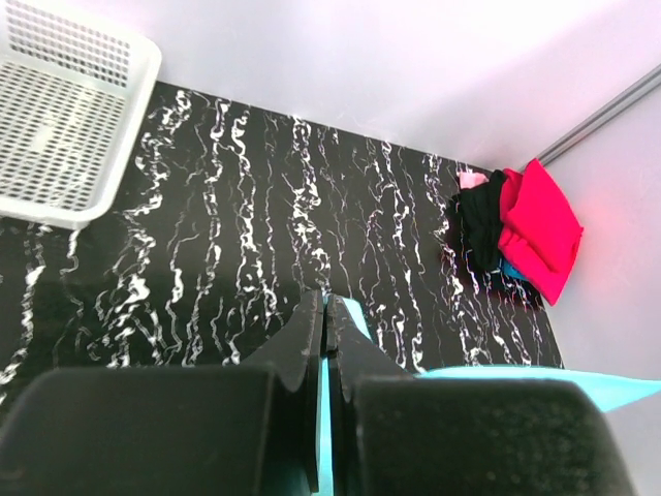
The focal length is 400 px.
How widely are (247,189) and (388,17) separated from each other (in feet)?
1.23

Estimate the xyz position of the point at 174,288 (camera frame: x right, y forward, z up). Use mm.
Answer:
(-231, 588, -54)

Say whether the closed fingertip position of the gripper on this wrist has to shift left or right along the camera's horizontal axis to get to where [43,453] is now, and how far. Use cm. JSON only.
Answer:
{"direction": "left", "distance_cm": 2.0}

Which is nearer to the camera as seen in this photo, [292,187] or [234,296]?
[234,296]

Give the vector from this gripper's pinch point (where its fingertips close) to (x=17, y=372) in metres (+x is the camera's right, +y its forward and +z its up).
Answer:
(-0.025, -0.116, 0.009)

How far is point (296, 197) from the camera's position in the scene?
75.9 cm

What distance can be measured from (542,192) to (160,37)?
0.82m

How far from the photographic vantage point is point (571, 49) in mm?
753

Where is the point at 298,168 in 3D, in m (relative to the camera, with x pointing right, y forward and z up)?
(-0.065, 0.793, 0.163)

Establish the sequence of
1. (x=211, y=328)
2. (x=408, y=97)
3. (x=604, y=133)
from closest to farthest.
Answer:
1. (x=211, y=328)
2. (x=408, y=97)
3. (x=604, y=133)

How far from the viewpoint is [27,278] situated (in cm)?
51.2

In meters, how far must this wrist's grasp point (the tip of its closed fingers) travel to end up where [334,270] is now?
0.57

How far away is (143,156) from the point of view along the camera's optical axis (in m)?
0.66

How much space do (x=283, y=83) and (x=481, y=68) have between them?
387 mm

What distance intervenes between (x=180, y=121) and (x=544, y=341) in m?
0.88

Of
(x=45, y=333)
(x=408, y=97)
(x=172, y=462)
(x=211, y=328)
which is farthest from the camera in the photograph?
(x=408, y=97)

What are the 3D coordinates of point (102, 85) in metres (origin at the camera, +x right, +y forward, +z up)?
(-0.386, 0.670, 0.280)

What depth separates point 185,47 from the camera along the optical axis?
68.1cm

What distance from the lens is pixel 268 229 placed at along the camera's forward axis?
27.62 inches

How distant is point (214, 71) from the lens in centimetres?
73.2

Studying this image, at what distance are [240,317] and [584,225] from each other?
2.680 feet

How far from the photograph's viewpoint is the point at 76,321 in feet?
1.69

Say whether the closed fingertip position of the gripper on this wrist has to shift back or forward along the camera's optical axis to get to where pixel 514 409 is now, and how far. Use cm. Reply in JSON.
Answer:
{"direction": "back", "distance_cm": 11.7}

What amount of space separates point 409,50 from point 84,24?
53.3 cm

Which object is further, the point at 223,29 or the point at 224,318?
the point at 223,29

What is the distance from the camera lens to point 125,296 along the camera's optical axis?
0.55 metres

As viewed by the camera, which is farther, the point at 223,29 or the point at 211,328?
the point at 223,29
